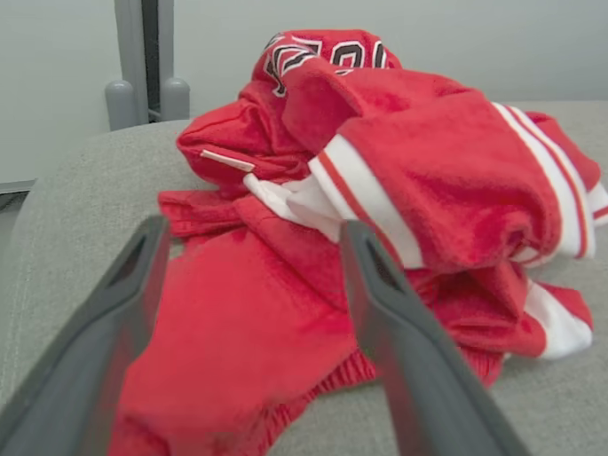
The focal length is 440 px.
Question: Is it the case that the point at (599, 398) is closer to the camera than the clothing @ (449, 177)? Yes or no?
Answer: No.

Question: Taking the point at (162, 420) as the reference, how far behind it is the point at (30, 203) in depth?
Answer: About 16 cm.

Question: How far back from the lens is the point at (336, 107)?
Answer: About 18 cm.

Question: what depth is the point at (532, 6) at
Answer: About 70 cm.

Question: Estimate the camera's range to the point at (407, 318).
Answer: About 8 cm.

